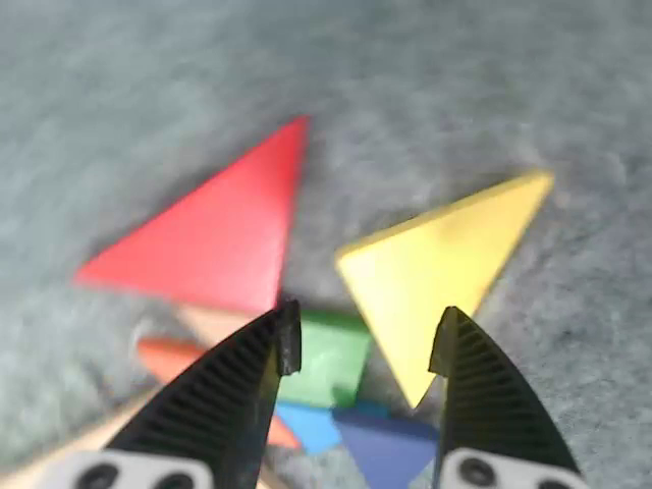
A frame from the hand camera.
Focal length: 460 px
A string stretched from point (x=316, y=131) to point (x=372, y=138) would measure 0.7 in.
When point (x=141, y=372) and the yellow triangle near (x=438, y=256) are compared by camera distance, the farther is point (x=141, y=372).
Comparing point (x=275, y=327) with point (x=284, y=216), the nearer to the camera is point (x=275, y=327).
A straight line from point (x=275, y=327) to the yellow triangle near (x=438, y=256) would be 2.4 in long.
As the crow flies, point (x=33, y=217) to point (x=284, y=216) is 3.4 in.
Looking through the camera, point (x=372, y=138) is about 5.3 in away.
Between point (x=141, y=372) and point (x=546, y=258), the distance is 6.0 in.
